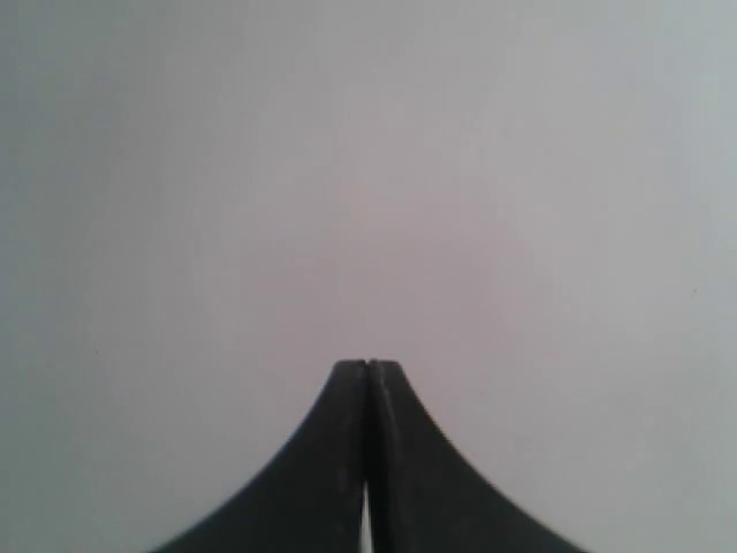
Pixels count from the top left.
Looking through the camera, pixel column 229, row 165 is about 585mm away.
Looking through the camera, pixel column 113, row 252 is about 577mm away.
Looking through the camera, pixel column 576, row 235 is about 606mm away.
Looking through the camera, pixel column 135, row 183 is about 580mm away.
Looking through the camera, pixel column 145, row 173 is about 580mm away.
